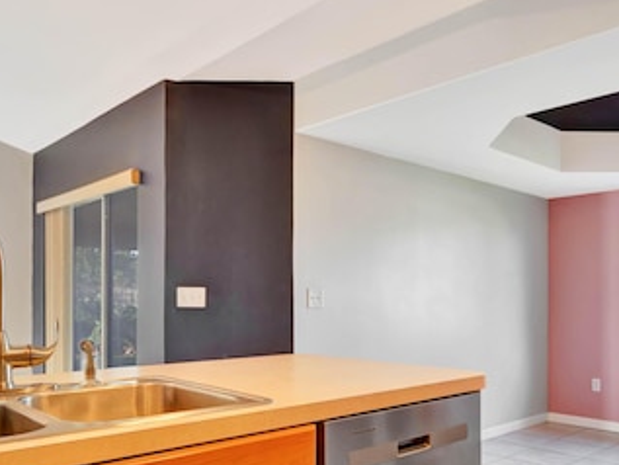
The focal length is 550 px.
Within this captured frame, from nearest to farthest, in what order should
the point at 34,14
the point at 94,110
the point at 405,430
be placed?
the point at 405,430
the point at 34,14
the point at 94,110

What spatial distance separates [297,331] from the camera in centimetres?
313

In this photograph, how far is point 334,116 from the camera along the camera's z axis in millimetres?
3062

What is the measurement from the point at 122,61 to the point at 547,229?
3925 mm

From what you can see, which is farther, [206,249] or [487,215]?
[487,215]

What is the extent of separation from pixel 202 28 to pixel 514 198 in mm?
3182

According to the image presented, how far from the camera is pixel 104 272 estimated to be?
3.75 metres

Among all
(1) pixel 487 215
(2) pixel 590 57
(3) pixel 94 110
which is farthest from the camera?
(1) pixel 487 215

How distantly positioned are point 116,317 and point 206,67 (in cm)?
167

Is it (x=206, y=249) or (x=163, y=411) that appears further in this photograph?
(x=206, y=249)

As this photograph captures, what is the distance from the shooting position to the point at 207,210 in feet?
10.2

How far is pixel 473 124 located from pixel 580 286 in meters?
2.56

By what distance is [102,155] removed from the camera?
3.76m

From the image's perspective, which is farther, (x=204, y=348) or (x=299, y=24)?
(x=204, y=348)

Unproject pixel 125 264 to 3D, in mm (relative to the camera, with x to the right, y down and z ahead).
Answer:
(-1132, 220, 3504)

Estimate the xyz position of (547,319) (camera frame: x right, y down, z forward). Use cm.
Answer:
(227, 83, 502)

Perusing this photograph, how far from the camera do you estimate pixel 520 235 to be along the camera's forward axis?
4811 mm

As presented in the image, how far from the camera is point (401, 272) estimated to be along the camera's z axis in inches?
148

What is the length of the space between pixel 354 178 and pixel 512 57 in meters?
1.39

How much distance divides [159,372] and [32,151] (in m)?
3.76

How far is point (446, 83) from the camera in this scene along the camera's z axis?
2.62 m

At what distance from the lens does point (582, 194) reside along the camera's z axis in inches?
193

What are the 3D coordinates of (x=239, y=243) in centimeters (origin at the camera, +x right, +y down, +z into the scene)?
(-38, 8, 313)
